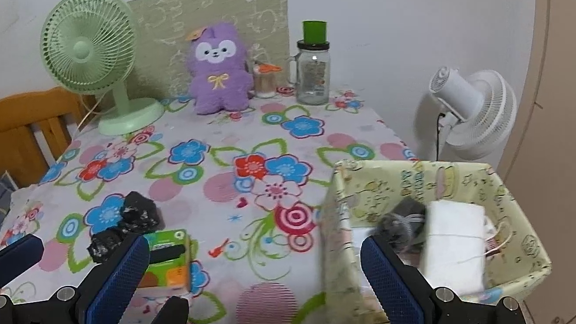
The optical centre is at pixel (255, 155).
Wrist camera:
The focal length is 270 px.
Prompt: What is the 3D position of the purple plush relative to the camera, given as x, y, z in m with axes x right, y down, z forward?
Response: (-0.072, -0.170, 0.569)

